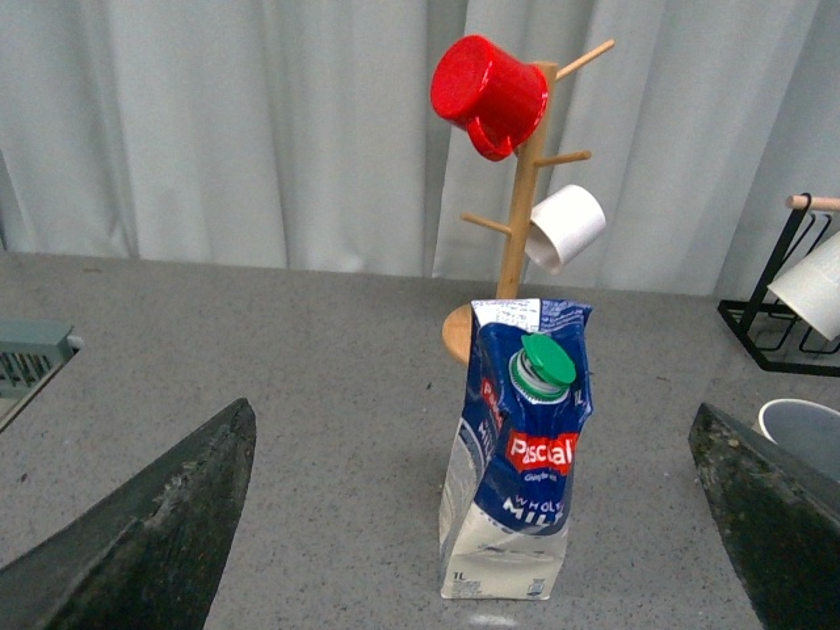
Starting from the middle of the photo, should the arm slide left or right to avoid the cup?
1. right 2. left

2. left

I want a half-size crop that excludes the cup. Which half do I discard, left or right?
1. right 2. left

1. right

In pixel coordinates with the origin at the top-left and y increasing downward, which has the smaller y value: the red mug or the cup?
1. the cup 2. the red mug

2. the red mug

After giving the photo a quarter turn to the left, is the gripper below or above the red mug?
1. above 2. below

2. below

